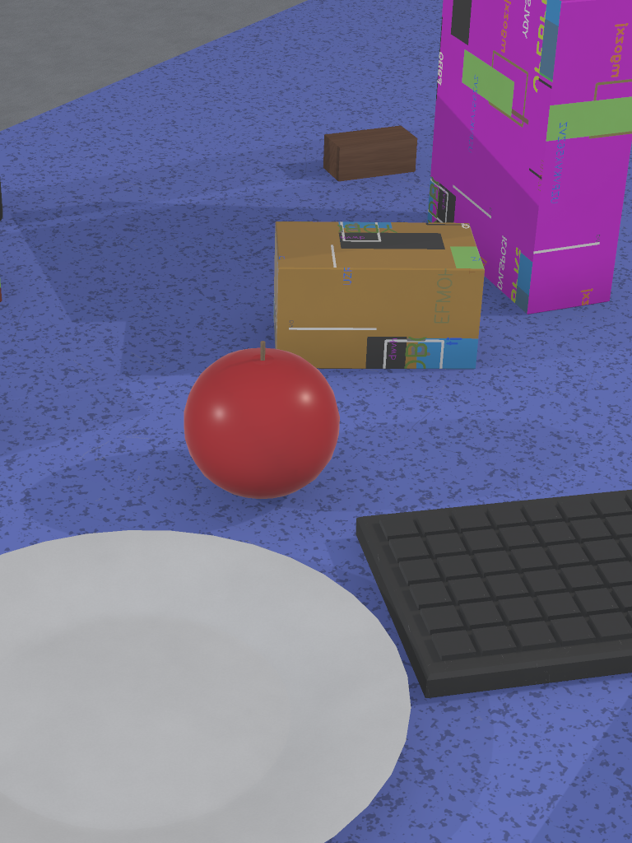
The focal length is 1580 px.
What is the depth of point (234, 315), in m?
1.025
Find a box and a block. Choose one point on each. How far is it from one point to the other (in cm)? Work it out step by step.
Box: pixel (378, 294), depth ≈ 94.2 cm
Block: pixel (369, 153), depth ≈ 122.8 cm
Gap across the image ≈ 13.3 cm
Depth gap = 122.8 - 94.2 = 28.6 cm
Total distance = √(gap across the image² + depth gap²) = √(13.3² + 28.6²) = 31.5 cm
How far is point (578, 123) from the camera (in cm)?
98.0
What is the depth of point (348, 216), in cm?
117.1
